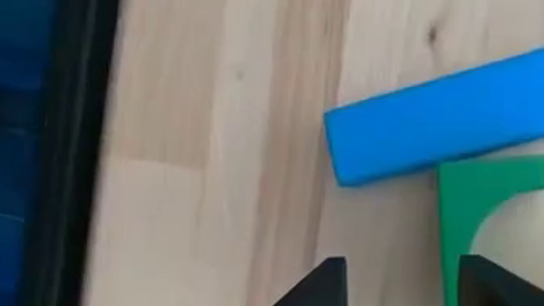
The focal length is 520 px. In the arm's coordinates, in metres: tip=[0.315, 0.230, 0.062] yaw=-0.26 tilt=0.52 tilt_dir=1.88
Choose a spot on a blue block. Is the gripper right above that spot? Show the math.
Blue block: at (501, 105)
Where the gripper would land: (436, 265)
Gap right in the image ≈ 0.022 m
Gap up in the image ≈ 0.047 m
Image right, in the arm's axes = (cos(yaw), sin(yaw)) = (cos(-0.26), sin(-0.26)) = (0.966, -0.257)
Image up, in the arm's axes = (-sin(yaw), cos(yaw)) = (0.257, 0.966)
Move = gap right · image right + gap up · image up = 0.022 · (0.966, -0.257) + 0.047 · (0.257, 0.966) = (0.033, 0.040) m
Goal = tip + move = (0.315, 0.230) + (0.033, 0.040) = (0.348, 0.270) m
Length of the move = √(0.033² + 0.040²) = 0.052 m
Lined up (within 0.02 m)? 0.052 ≥ 0.02, so no
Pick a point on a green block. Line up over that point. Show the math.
Green block: at (480, 182)
Where the gripper would land: (436, 265)
Gap right in the image ≈ 0.015 m
Gap up in the image ≈ 0.024 m
Image right, in the arm's axes = (cos(yaw), sin(yaw)) = (cos(-0.26), sin(-0.26)) = (0.966, -0.257)
Image up, in the arm's axes = (-sin(yaw), cos(yaw)) = (0.257, 0.966)
Move = gap right · image right + gap up · image up = 0.015 · (0.966, -0.257) + 0.024 · (0.257, 0.966) = (0.021, 0.019) m
Goal = tip + move = (0.315, 0.230) + (0.021, 0.019) = (0.336, 0.249) m
Length of the move = √(0.021² + 0.019²) = 0.028 m
Already lined up (within 0.02 m)? 0.028 ≥ 0.02, so no
